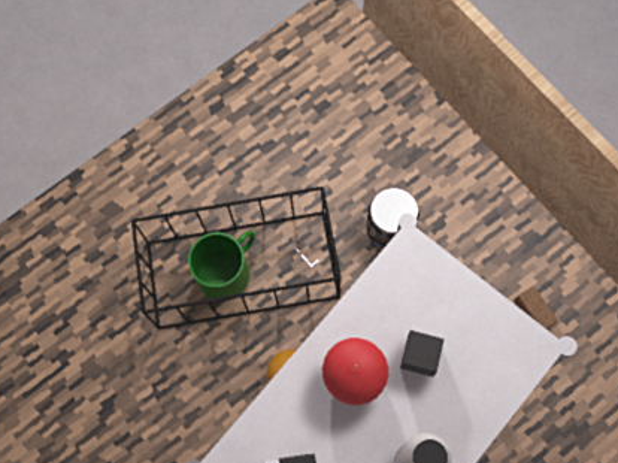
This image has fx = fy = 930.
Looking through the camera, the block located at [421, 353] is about 96 centimeters away.
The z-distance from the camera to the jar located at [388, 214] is 151 centimeters.
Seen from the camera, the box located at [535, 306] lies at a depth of 152 centimeters.
